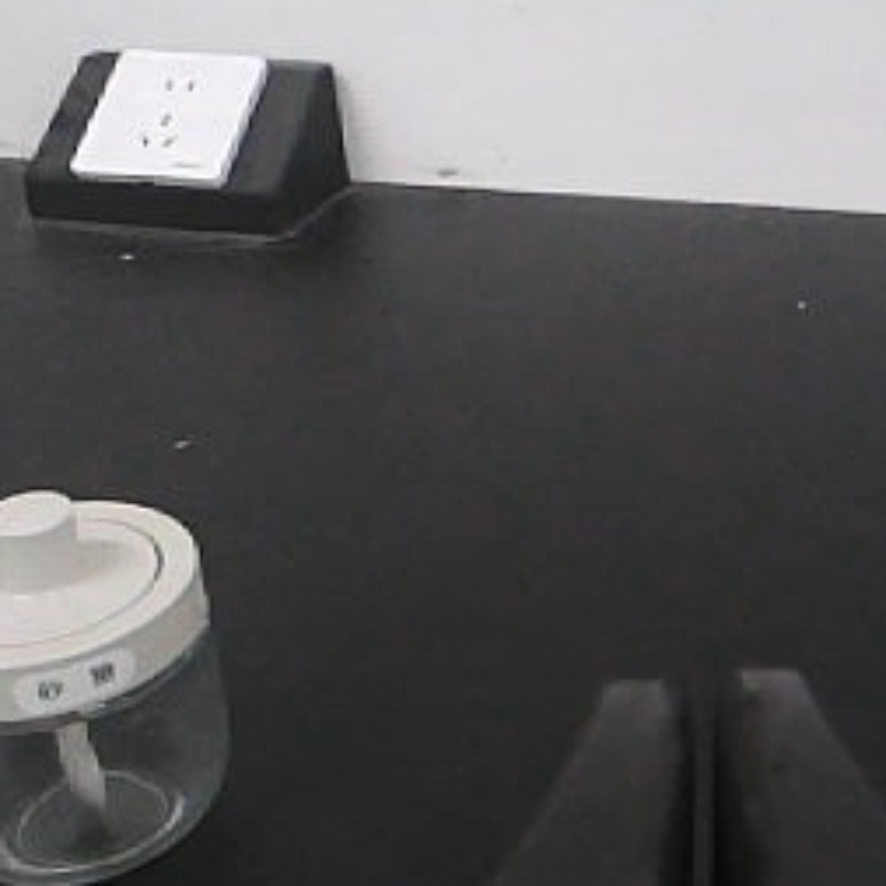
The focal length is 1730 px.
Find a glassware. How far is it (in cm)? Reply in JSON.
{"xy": [50, 691], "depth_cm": 43.4}
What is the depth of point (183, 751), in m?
0.470
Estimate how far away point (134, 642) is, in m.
0.443
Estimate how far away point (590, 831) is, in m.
0.095
